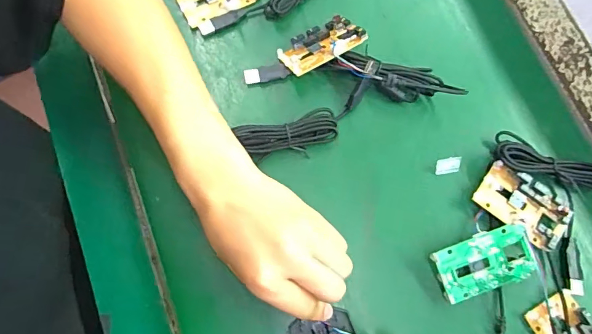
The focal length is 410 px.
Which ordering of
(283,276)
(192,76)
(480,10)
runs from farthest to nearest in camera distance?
(480,10), (192,76), (283,276)

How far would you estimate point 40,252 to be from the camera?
30.7 cm

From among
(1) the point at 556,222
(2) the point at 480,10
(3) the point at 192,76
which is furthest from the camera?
(2) the point at 480,10

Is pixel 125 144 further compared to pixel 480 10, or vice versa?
pixel 480 10

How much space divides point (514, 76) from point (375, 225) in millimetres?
206

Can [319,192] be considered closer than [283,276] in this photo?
No

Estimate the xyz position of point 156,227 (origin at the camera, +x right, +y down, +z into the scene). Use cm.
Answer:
(-12.1, 5.3, 35.7)

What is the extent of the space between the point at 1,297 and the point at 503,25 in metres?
0.485

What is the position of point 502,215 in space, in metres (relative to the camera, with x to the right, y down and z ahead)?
(0.179, 0.042, 0.355)

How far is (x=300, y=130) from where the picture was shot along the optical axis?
0.362m

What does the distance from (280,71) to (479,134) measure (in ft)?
0.647

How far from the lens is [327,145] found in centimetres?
37.6

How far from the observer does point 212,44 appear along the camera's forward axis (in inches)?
15.59

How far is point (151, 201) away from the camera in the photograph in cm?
35.8

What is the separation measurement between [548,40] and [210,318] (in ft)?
1.375

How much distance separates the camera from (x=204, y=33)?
1.314 ft

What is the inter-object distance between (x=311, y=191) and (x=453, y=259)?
13.0 cm

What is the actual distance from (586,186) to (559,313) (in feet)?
0.378

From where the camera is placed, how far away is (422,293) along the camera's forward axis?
0.349 metres

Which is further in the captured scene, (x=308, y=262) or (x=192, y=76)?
(x=192, y=76)

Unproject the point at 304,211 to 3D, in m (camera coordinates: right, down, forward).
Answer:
(0.006, 0.033, 0.306)

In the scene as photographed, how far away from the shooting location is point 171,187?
1.172ft

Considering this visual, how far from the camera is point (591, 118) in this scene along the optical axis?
0.394 meters
